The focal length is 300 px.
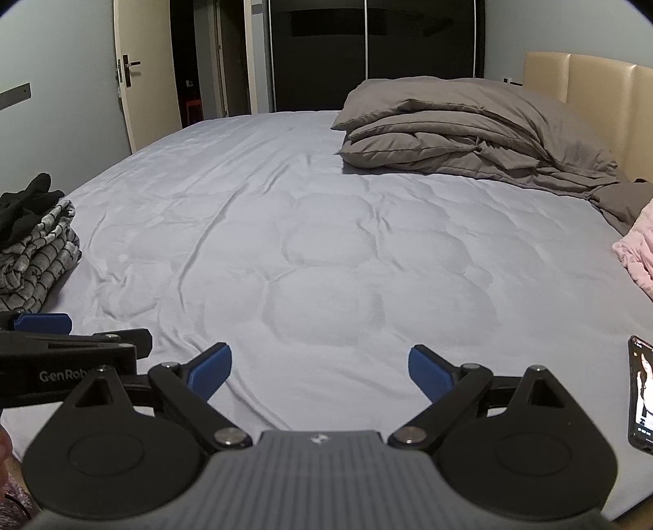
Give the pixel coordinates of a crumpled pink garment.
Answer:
(637,253)

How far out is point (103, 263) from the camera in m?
0.388

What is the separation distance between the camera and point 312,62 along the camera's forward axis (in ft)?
6.661

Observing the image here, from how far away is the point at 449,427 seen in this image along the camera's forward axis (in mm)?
59

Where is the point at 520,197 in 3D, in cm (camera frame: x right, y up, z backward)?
(44.9, 17.4, -56.1)

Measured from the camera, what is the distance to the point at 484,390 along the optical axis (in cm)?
7.4

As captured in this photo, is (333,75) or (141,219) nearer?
(141,219)

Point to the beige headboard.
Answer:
(592, 86)

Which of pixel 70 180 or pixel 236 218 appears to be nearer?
pixel 236 218

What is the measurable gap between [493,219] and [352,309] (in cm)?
34.2

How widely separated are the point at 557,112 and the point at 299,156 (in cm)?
86.2

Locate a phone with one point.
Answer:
(641, 391)

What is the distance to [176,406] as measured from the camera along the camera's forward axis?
0.210ft

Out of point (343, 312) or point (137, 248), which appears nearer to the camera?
point (343, 312)

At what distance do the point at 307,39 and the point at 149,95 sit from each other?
1.323 metres

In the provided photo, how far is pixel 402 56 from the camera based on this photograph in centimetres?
190.8

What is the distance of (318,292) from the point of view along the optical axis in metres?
0.334

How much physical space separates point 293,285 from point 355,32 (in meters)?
2.449

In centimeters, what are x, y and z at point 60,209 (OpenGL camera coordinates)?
(-40.7, 10.3, -34.3)

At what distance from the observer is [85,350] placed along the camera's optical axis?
95 mm
